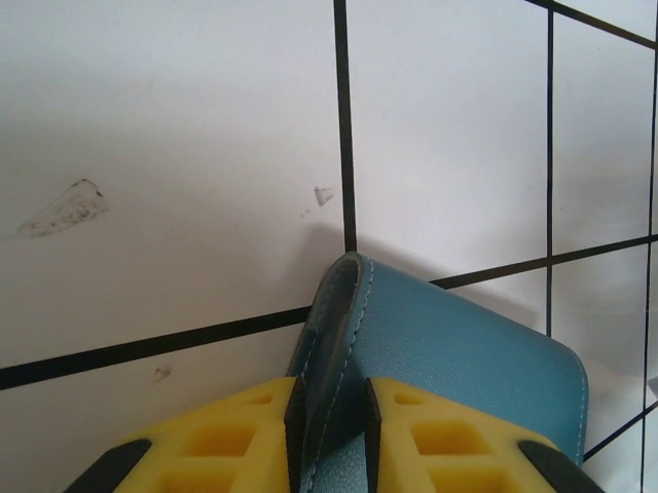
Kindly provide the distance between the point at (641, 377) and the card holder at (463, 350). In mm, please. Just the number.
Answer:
187
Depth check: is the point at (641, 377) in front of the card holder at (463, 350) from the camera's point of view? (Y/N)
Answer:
N
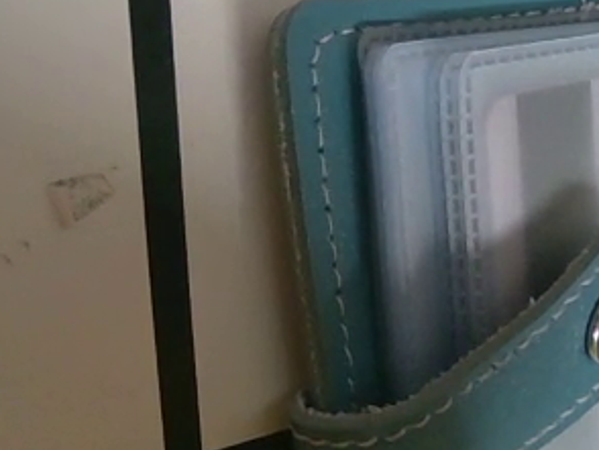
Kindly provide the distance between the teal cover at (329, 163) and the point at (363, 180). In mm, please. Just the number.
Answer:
4
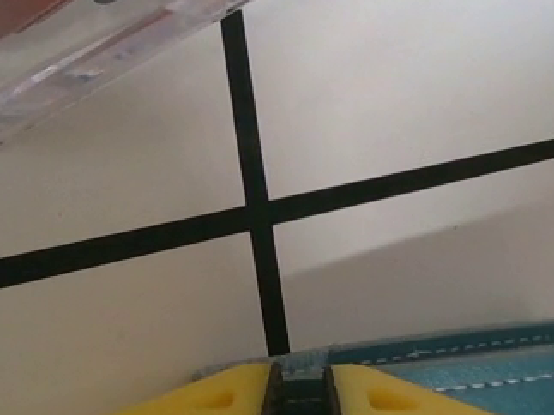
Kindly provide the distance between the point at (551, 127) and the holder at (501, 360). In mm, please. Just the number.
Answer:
55
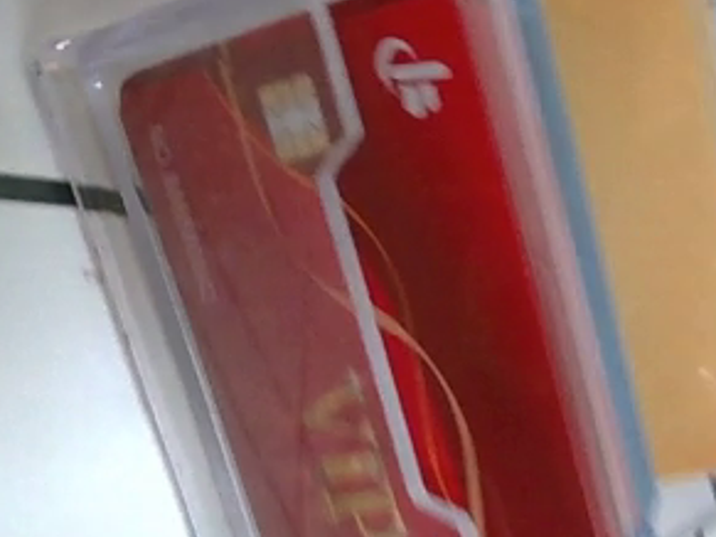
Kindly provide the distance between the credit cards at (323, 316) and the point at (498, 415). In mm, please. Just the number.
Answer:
29
